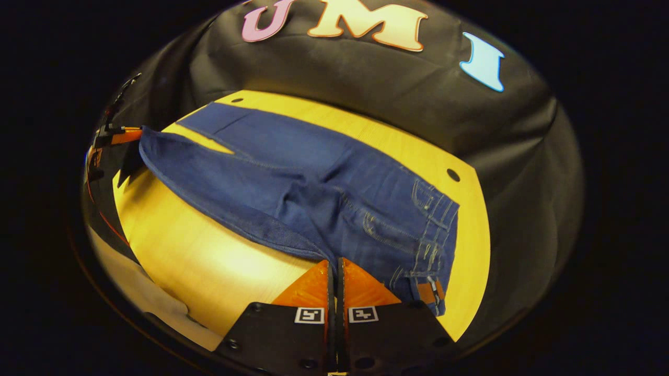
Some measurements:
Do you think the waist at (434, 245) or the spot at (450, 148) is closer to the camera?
The waist at (434, 245)
